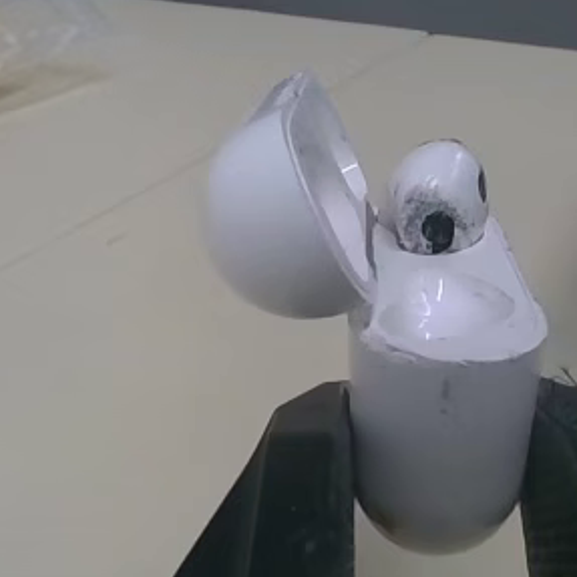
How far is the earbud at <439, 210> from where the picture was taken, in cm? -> ~8.1 cm
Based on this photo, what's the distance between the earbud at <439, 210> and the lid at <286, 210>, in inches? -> ~0.7 in
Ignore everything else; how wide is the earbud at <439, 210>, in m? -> ~0.010 m
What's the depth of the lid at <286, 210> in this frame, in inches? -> ~2.9 in
